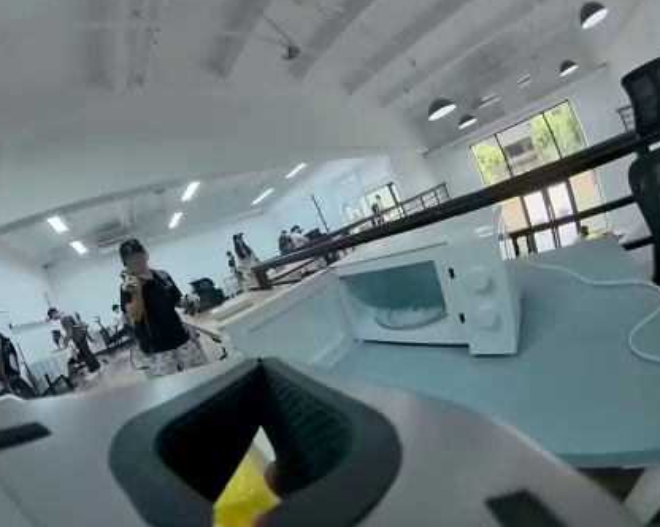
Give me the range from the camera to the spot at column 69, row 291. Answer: About 12.0ft from the camera.
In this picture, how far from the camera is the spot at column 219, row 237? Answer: About 17.1ft from the camera.
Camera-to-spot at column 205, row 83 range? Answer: Approximately 7.9ft.
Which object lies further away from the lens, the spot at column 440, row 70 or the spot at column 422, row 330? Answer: The spot at column 440, row 70 is further.
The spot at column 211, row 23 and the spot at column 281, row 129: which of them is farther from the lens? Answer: I'd go with the spot at column 281, row 129.
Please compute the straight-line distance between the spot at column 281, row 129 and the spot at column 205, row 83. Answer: Roughly 4.3ft.
